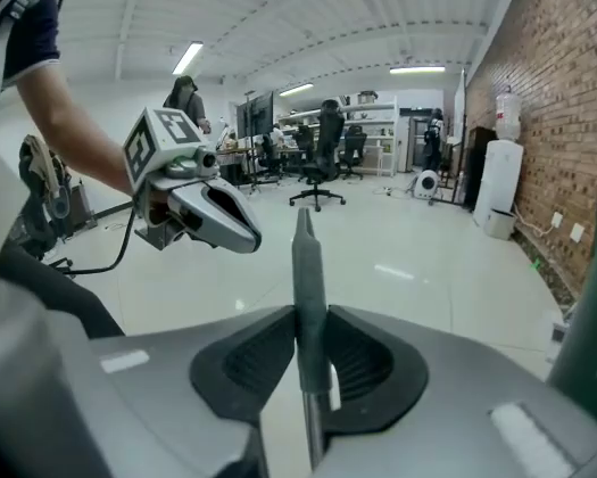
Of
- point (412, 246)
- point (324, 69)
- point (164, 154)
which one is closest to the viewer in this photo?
point (164, 154)

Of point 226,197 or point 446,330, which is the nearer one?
point 226,197

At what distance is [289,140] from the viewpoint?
4.636 metres

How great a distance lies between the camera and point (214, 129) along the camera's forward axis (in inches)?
140.69

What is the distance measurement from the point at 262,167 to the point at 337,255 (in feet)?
12.471

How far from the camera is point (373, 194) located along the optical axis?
7.709 ft

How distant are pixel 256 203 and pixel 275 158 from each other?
2195 mm

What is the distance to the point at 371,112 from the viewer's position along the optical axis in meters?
3.648

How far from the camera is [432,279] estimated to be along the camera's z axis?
0.751m

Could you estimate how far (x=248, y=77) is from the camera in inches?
137.41

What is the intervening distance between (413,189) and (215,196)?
108.74 inches

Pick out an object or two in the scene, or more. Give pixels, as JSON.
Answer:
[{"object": "handle", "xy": [306, 268]}]

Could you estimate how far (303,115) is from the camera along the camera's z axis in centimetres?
454.4

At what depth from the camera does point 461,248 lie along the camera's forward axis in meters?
0.939

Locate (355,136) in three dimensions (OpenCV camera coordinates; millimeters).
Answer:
(1166, -2141, 3092)

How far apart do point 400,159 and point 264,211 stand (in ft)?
14.564

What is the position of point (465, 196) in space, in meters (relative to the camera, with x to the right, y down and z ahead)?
(2.084, -0.502, 1.550)

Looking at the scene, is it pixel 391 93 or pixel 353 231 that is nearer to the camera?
pixel 353 231
